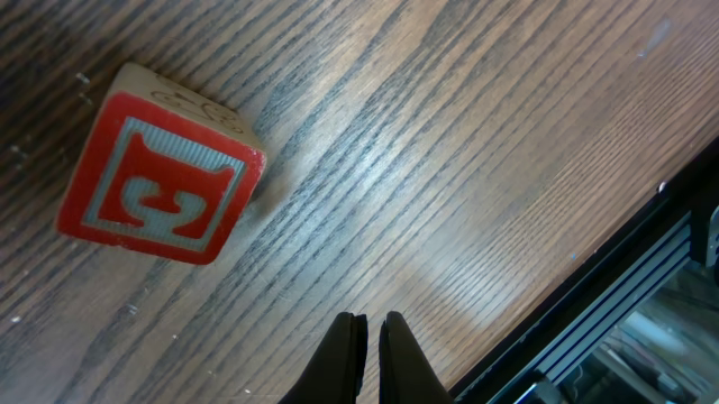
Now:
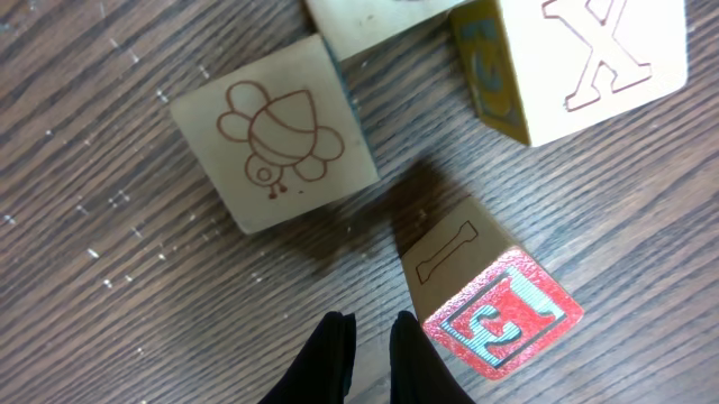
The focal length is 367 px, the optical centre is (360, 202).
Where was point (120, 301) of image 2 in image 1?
out of view
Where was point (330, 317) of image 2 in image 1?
on the gripper
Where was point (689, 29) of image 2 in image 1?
out of view
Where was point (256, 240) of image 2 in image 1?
out of view
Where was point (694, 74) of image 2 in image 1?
out of view
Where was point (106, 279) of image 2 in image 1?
out of view
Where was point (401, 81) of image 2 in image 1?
out of view
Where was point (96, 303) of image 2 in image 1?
out of view
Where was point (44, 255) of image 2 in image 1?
out of view
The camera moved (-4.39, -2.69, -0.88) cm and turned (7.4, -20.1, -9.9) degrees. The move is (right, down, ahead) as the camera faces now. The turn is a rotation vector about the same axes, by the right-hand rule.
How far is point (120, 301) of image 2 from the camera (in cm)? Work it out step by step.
Match in image 1: out of view, so can't triangulate
Depth ~ 11.5 cm
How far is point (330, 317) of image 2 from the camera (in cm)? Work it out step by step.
Match in image 1: it moves with the camera, so can't triangulate
Depth ~ 8.8 cm
